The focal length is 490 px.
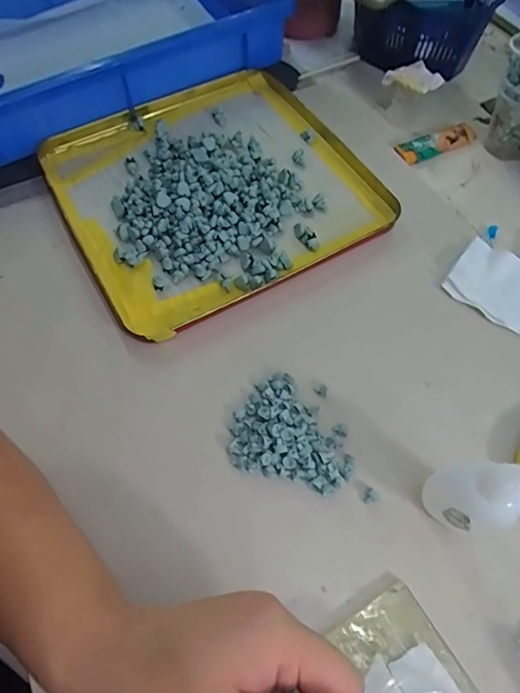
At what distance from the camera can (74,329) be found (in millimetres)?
365

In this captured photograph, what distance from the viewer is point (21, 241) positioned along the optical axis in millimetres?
424

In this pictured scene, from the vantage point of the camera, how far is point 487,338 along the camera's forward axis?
1.154 feet

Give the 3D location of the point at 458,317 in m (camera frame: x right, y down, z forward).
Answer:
(0.145, -0.021, 0.361)

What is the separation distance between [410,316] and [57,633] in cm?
28.6

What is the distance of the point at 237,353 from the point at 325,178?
0.18 m

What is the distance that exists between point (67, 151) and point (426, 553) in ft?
1.48

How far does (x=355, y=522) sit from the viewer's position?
29.1 centimetres

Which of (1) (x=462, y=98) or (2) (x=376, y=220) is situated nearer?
(2) (x=376, y=220)

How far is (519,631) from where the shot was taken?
0.858ft

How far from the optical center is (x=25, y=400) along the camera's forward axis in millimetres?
342

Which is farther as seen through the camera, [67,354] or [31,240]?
[31,240]

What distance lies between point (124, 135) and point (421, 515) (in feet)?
1.37

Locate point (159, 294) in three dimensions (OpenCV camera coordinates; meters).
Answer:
(-0.075, -0.039, 0.371)

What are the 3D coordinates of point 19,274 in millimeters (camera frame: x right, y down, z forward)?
(-195, -58, 401)

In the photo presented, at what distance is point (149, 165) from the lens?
43.4 centimetres

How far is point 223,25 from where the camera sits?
45.9 cm

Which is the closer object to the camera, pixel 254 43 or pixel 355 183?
pixel 355 183

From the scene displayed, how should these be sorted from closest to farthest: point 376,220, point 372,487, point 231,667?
1. point 231,667
2. point 372,487
3. point 376,220

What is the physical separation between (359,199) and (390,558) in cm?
27.4

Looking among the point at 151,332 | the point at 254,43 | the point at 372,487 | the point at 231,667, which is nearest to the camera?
the point at 231,667

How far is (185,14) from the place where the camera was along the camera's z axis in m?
0.61

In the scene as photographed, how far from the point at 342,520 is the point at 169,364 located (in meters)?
0.15
